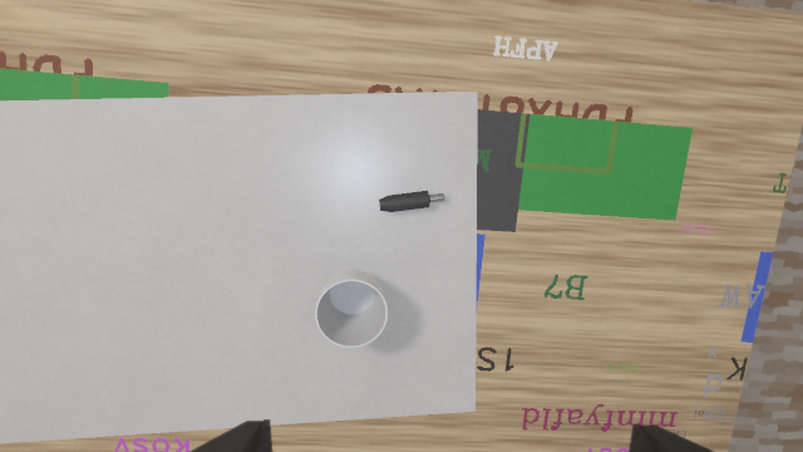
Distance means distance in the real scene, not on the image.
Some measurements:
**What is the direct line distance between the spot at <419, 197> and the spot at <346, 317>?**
10 cm

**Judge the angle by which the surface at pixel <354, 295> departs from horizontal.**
0°

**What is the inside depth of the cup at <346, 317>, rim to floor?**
4 cm

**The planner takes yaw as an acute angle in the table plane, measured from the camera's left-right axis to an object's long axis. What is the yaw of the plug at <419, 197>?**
7°

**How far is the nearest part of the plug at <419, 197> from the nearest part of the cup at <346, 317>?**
4 cm

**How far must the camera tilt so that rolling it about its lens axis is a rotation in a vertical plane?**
78°

